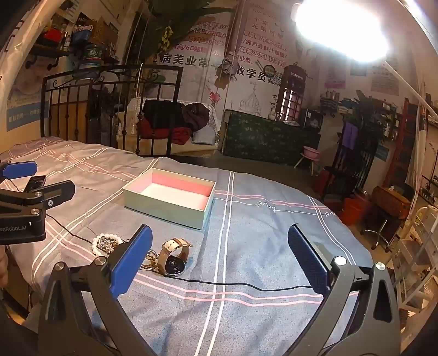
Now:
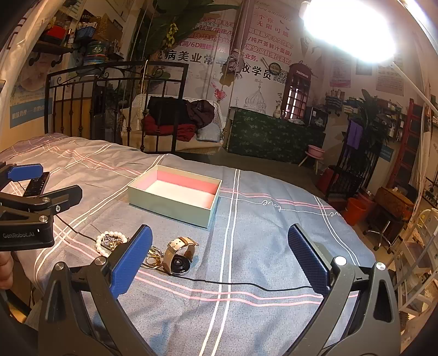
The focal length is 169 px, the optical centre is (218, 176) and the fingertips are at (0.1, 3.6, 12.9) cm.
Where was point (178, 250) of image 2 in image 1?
[173, 251]
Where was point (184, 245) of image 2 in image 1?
[178, 246]
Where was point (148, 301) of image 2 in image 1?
[144, 302]
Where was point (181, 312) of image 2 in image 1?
[176, 312]
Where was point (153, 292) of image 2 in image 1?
[148, 293]
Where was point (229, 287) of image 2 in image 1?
[224, 288]
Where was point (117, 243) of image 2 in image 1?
[113, 245]
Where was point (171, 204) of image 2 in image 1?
[166, 206]
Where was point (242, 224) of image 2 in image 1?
[237, 226]
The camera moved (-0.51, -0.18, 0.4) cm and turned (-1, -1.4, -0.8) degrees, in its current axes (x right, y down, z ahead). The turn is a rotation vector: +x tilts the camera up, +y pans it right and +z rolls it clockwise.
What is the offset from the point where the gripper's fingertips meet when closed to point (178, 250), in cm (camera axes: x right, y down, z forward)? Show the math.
Same point in image 1: (173, 251)
Lens distortion: small
With the camera's turn undone = (173, 251) rotated by (1, 1.4, 0.8) degrees = (177, 246)
Shift in y = 246 − 250 = -4 px, too small to triangulate
Depth ≈ 21.4 cm
Right of the camera ≈ -5.5 cm
Down from the camera ≈ 10.2 cm
From the fingertips = (right, down, depth) − fingertips = (-5.5, 10.2, 21.4) − (0.1, 3.6, 12.9) = (-5.6, 6.6, 8.5) cm
Between the fingers? no
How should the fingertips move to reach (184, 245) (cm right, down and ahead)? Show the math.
Same point in image 1: (178, 246)
Lens distortion: small
With the camera's turn undone = (178, 246) rotated by (1, 1.4, 0.8) degrees = (182, 242)
Shift in y = 242 − 245 = -3 px, too small to triangulate
Depth ≈ 21.9 cm
Right of the camera ≈ -4.8 cm
Down from the camera ≈ 9.6 cm
From the fingertips = (right, down, depth) − fingertips = (-4.8, 9.6, 21.9) − (0.1, 3.6, 12.9) = (-4.9, 6.0, 9.0) cm
Between the fingers? no
